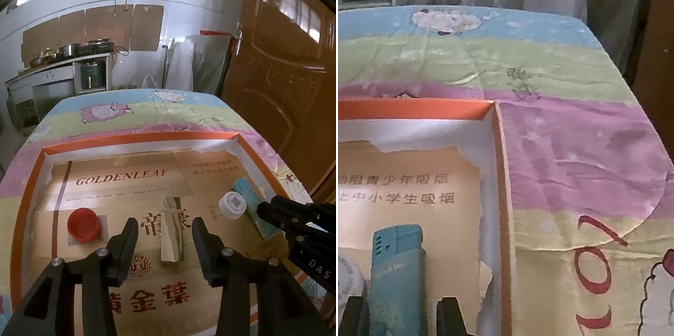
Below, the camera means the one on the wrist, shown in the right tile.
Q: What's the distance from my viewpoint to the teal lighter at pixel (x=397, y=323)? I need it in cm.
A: 12
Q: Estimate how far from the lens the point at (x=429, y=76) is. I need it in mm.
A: 299
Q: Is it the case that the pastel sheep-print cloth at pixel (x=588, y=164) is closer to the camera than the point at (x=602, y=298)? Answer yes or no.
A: No.
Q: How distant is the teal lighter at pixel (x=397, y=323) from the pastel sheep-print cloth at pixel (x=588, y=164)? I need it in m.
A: 0.16
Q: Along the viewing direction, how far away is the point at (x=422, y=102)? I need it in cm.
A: 20
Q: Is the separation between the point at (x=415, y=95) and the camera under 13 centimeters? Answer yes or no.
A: No.
